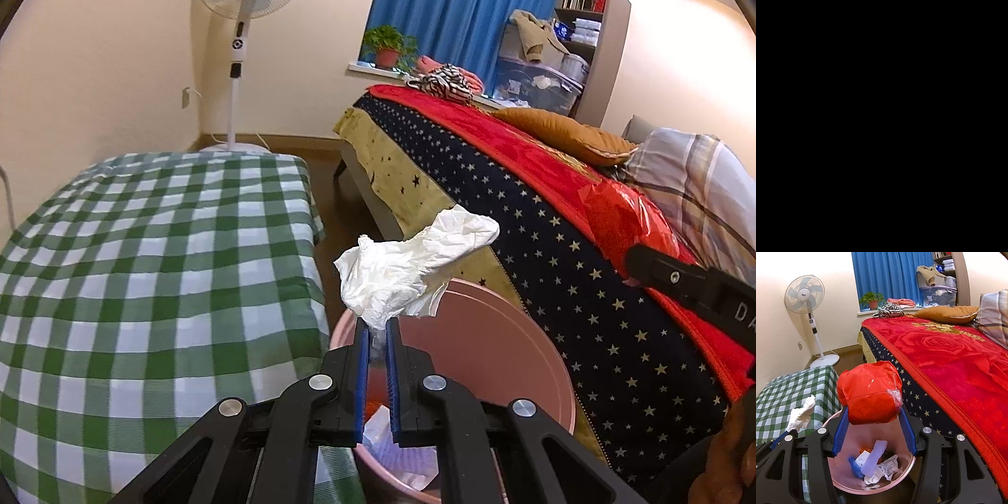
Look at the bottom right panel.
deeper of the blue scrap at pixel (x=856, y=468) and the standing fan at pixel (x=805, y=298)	The standing fan.
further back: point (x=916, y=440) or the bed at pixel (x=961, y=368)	The bed at pixel (x=961, y=368).
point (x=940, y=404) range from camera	16 cm.
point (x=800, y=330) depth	111 cm.
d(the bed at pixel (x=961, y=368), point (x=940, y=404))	10 cm.
